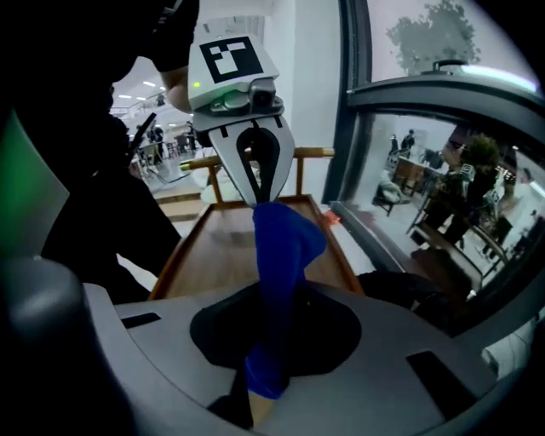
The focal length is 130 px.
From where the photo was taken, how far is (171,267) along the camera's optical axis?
0.570 feet

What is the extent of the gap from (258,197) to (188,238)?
0.201 m

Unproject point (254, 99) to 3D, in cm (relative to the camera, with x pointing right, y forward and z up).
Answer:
(-2.4, 10.3, 12.0)

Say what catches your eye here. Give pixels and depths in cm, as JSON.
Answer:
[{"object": "blue cloth", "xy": [279, 255], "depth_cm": 9.6}]

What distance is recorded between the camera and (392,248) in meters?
0.486

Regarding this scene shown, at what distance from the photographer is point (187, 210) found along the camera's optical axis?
1.325 m

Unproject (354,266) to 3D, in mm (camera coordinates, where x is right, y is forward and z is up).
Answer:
(322, 474, -211)

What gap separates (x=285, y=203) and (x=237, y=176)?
0.231 m

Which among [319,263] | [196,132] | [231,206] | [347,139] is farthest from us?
[347,139]

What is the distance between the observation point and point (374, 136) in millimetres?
611

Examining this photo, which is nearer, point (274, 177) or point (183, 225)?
point (274, 177)

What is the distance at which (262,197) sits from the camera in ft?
0.455

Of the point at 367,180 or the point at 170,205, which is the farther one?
the point at 170,205

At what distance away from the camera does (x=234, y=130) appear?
0.391 ft

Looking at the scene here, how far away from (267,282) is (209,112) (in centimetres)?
17.3

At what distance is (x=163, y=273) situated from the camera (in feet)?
0.515

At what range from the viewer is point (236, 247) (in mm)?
230

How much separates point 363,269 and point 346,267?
41.6cm
